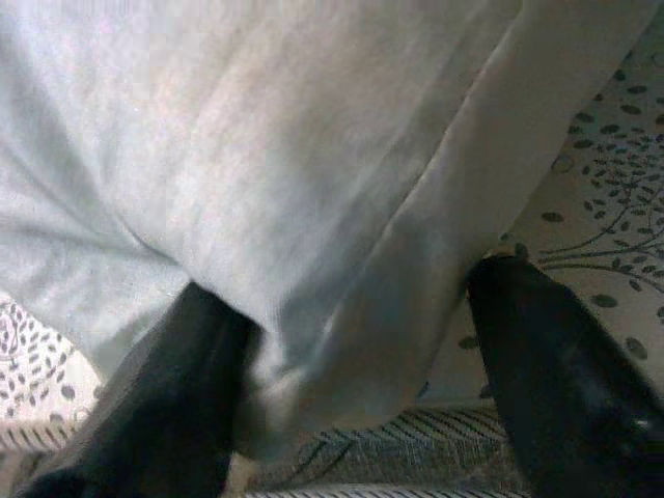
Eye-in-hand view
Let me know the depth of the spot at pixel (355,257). 61mm
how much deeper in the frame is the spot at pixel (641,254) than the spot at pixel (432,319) 79mm
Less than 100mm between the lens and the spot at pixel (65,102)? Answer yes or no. yes
